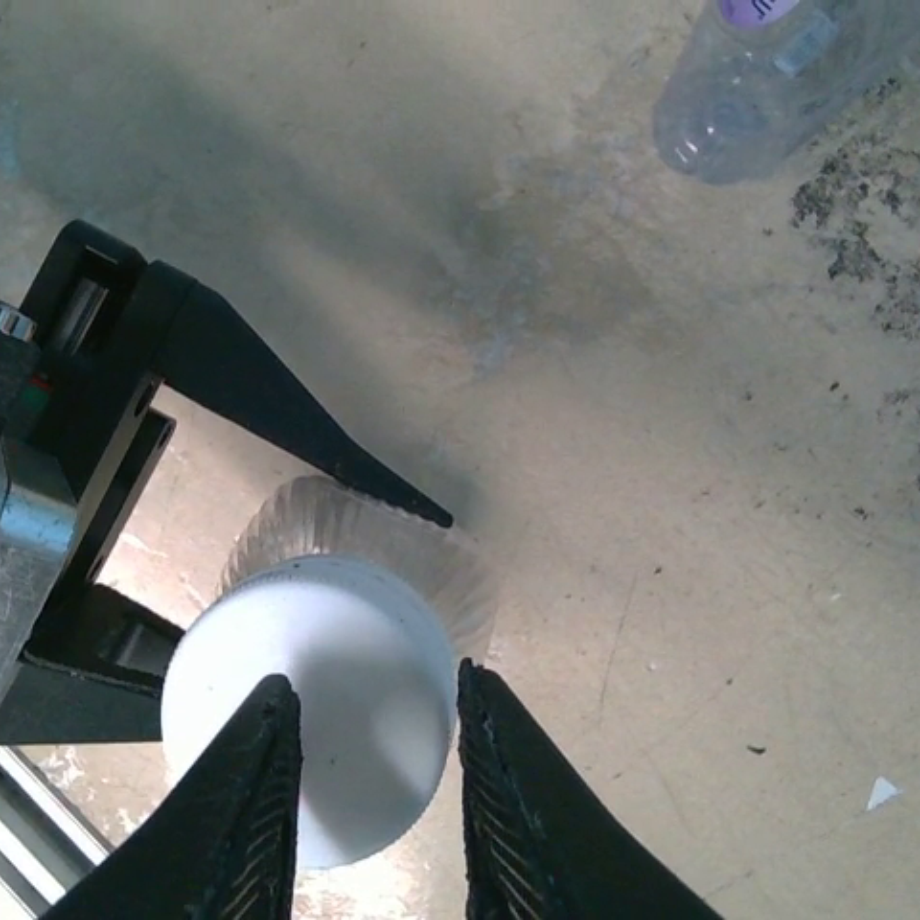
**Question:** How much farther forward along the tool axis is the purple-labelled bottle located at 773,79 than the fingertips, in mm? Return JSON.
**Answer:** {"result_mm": 258}

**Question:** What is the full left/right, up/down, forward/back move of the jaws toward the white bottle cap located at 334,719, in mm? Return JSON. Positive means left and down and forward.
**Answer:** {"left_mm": 6, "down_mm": 1, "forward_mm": 0}

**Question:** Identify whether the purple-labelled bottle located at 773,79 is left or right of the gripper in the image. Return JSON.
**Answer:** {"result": "right"}

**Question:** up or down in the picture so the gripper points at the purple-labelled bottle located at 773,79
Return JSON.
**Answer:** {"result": "up"}

